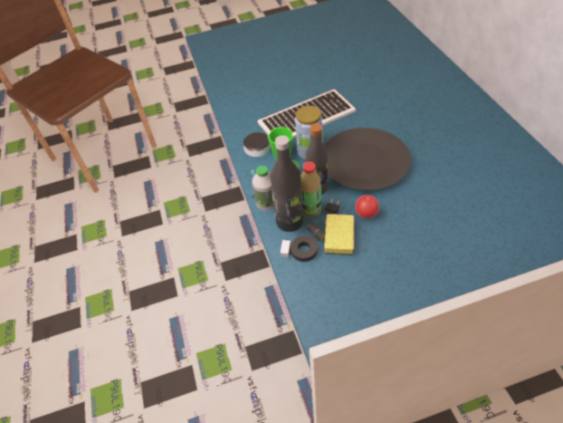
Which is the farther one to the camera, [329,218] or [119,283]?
[119,283]

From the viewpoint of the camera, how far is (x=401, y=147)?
1423 millimetres

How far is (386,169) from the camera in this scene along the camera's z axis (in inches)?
54.62

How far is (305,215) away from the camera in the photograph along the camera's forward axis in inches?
51.22

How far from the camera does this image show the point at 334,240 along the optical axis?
3.974 feet

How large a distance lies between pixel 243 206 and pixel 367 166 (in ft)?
2.852

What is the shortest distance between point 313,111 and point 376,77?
45.8 cm

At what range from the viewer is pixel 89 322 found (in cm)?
183.2

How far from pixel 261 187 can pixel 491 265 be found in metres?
0.609

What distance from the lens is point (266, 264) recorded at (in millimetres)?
1946

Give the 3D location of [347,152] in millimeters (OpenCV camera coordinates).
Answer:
(202, -182, 1444)

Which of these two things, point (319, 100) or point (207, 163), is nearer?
point (319, 100)

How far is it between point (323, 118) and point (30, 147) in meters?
1.811

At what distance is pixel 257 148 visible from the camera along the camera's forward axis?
4.728 feet

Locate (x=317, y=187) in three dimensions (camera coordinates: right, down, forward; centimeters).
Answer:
(9.3, -6.1, 121.7)

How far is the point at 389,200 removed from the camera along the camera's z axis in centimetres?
131.9
